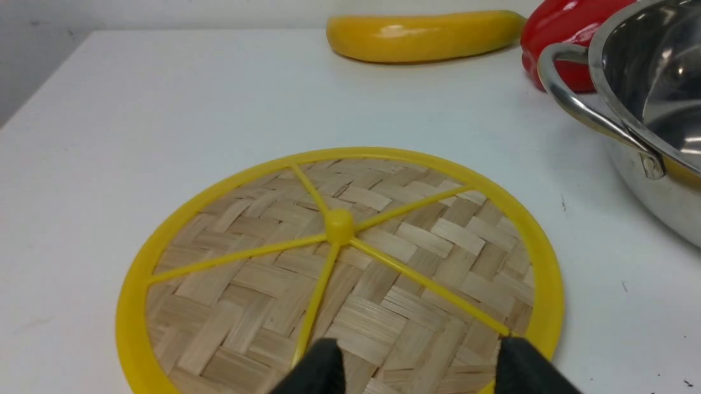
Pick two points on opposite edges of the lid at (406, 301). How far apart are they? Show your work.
Physical size ≈ 21.3 cm
Endpoints: (120, 301), (562, 301)
Apparent size = 562 - 120 = 442 px
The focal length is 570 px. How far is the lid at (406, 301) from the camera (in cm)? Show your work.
Distance from the camera = focal length * physical size / apparent size = 570 * 21.3 / 442 = 27.5 cm
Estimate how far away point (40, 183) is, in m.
0.371
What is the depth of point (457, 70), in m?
0.480
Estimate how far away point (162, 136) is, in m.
0.411
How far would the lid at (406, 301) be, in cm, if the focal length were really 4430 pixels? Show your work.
Distance from the camera = focal length * physical size / apparent size = 4430 * 21.3 / 442 = 213.5 cm
